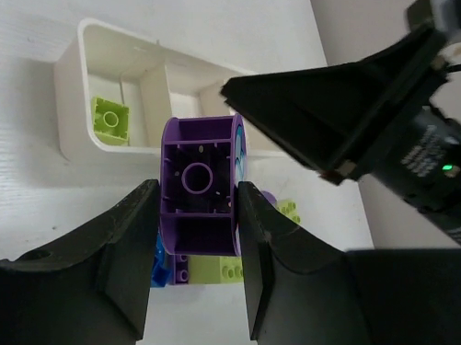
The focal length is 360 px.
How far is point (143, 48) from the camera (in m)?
0.300
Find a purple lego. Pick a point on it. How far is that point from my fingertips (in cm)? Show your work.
Where the fingertips would meet: at (204, 188), depth ~ 14.9 cm
Purple lego: at (202, 149), depth ~ 14.8 cm
Forward = object depth - fingertip depth = 14.8 - 14.9 = -0.1 cm
Right of the fingertips ~ 0.0 cm
Down from the fingertips ~ -1.6 cm
Total distance = sqrt(forward**2 + right**2 + down**2) = sqrt((-0.1)**2 + 0.0**2 + (-1.6)**2) = 1.6 cm
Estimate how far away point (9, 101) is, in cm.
25.6
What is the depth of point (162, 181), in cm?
14.5
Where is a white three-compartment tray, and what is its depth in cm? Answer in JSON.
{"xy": [117, 65], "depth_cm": 31.5}
